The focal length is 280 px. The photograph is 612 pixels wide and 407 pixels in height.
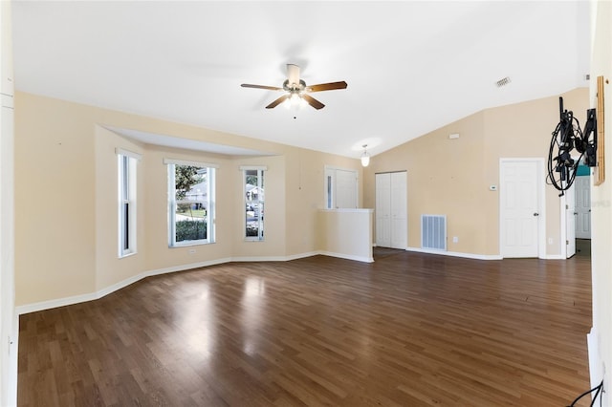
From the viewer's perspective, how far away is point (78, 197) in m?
3.58

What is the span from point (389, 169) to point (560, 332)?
5483 mm

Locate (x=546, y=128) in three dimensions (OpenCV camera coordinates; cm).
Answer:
(499, -156, 575)

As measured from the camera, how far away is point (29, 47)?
8.57 ft

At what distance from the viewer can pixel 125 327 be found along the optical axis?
2.87 metres

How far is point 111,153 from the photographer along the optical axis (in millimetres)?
4023

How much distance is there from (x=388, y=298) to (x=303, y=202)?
3312mm

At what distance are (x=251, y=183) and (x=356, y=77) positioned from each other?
320 cm

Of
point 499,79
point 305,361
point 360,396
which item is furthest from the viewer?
point 499,79

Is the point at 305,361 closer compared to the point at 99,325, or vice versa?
the point at 305,361

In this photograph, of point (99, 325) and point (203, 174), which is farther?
point (203, 174)

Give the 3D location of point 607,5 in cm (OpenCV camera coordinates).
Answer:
(117, -77, 108)

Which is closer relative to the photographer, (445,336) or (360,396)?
(360,396)

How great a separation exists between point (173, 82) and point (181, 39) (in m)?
0.82

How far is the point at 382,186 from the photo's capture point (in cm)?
795

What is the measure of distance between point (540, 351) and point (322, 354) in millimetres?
1872

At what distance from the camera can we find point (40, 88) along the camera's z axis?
321 centimetres

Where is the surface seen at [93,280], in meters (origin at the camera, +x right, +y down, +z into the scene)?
(-2.85, 1.03, 3.71)

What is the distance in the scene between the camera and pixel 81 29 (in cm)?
248

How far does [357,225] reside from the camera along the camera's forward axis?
6133 mm

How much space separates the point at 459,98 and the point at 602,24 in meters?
4.55

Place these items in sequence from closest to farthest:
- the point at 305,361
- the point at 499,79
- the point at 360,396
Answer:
1. the point at 360,396
2. the point at 305,361
3. the point at 499,79

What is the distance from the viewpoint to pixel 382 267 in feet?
17.7
